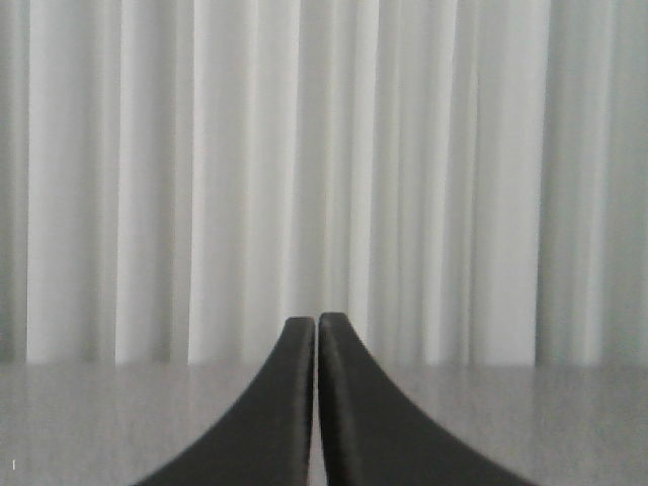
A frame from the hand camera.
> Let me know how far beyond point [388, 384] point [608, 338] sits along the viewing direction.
~775 millimeters
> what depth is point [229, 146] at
~814 millimeters
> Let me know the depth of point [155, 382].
~730 millimeters
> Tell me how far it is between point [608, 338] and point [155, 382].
~742 millimeters
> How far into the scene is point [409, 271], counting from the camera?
~858 millimeters
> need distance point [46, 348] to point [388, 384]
~862 millimeters
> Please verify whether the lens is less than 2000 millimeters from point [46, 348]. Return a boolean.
true
